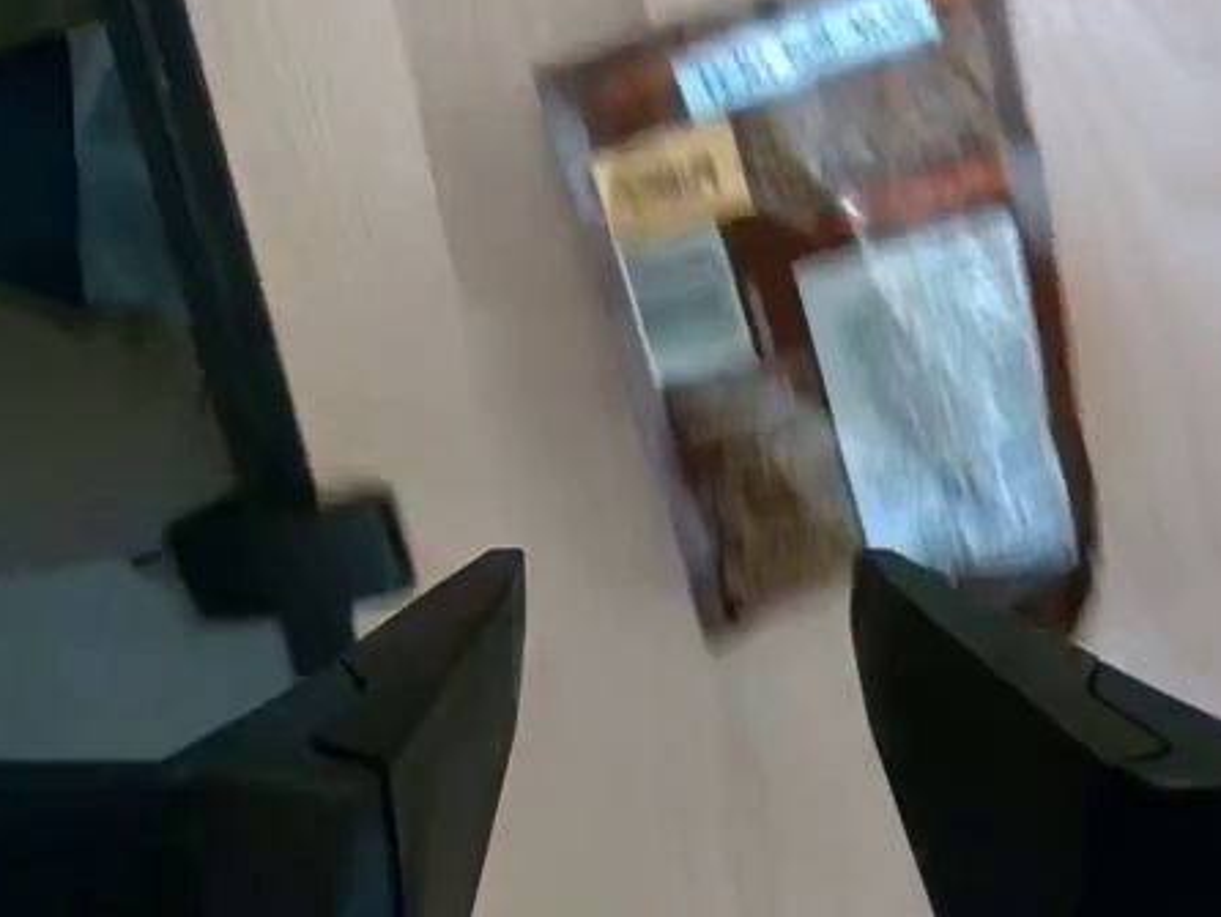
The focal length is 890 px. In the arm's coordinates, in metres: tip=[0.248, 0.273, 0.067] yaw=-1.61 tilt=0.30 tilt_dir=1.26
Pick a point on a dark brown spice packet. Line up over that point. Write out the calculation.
Dark brown spice packet: pixel (847, 343)
Spot straight below the gripper: (750, 457)
Error right in the picture ≈ 0.015 m
Error up in the picture ≈ 0.021 m
Picture right, in the arm's axes = (cos(yaw), sin(yaw)) = (cos(-1.61), sin(-1.61)) = (-0.039, -0.999)
Picture up, in the arm's axes = (-sin(yaw), cos(yaw)) = (0.999, -0.039)
Move = error right × picture right + error up × picture up = 0.015 × (-0.039, -0.999) + 0.021 × (0.999, -0.039) = (0.020, -0.016) m
New position = tip + move = (0.248, 0.273) + (0.020, -0.016) = (0.268, 0.257) m
Distance to move = √(0.020² + (-0.016)²) = 0.026 m
Lined up before moving (within 0.02 m)? 0.026 ≥ 0.02, so no
